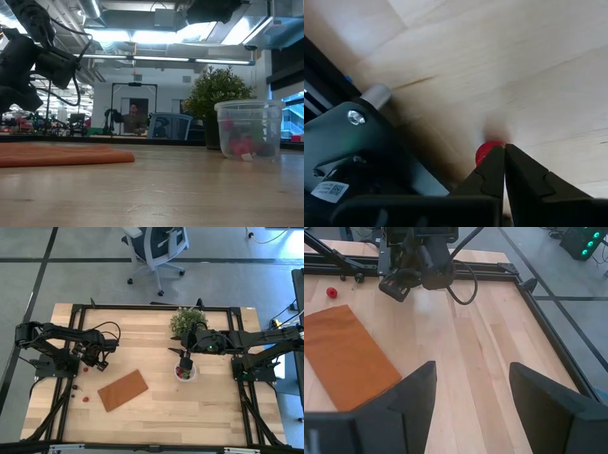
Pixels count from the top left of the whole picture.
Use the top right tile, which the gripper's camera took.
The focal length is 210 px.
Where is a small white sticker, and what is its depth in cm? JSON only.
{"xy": [329, 190], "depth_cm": 12.2}
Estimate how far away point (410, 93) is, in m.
0.128
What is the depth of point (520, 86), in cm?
11.1
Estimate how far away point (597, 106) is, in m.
0.110
